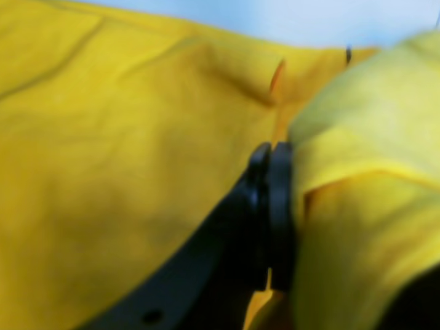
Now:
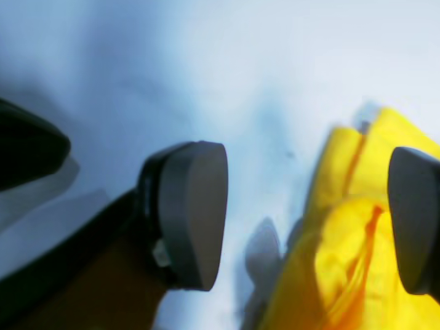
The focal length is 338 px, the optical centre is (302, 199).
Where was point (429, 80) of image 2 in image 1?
out of view
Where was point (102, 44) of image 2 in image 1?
out of view
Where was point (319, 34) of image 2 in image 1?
out of view
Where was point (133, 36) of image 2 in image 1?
out of view
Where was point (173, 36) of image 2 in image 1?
out of view
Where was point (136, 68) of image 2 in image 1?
out of view
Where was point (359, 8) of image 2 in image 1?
out of view
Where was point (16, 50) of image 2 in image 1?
out of view
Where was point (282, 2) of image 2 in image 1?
out of view
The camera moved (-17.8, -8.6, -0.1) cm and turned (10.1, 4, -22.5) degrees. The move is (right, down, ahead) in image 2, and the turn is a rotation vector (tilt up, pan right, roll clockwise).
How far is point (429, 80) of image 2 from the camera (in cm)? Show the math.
Match in image 1: out of view, so can't triangulate
Estimated depth ≈ 23.0 cm
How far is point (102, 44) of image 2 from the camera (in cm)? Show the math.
Match in image 1: out of view, so can't triangulate
Estimated depth ≈ 19.9 cm
